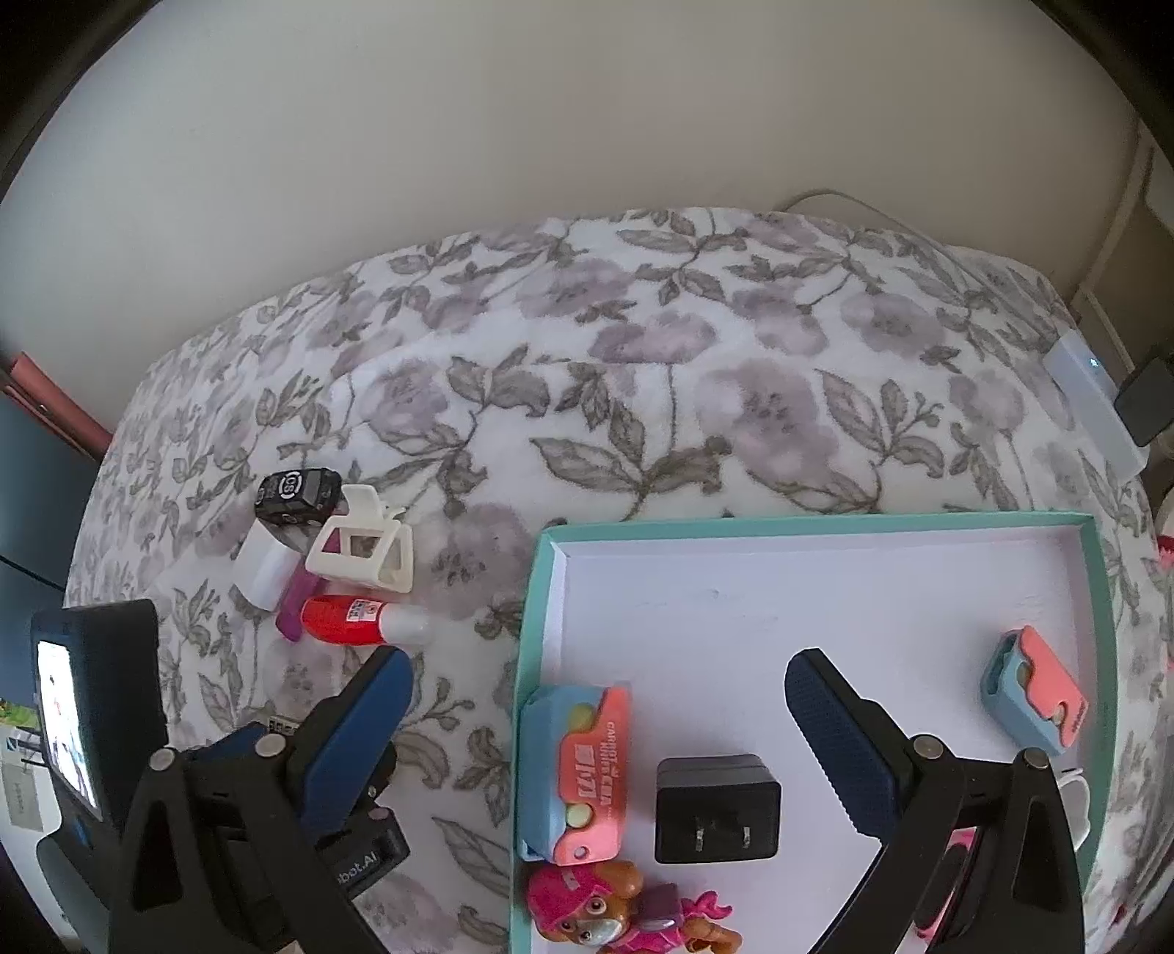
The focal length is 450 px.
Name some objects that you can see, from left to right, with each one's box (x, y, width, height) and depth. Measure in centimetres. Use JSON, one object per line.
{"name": "purple plastic object", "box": [276, 560, 49, 82], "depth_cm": 21.5}
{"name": "red bottle", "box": [301, 594, 131, 53], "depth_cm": 19.0}
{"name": "cream plastic hair clip", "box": [305, 484, 108, 109], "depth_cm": 19.9}
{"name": "white box with green rim", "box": [514, 512, 603, 439], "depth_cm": 17.9}
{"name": "blue and pink toy", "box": [517, 685, 114, 181], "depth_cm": 14.1}
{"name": "small black box", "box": [655, 754, 126, 110], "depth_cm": 10.7}

